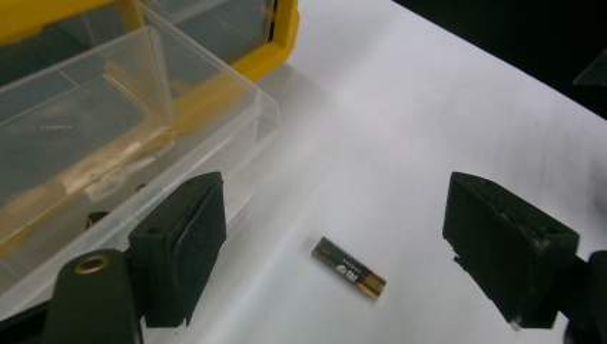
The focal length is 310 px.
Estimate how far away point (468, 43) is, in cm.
38.6
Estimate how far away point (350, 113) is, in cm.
28.1
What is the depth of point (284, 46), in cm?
27.1
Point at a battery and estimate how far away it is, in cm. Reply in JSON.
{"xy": [329, 254], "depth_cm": 19.5}
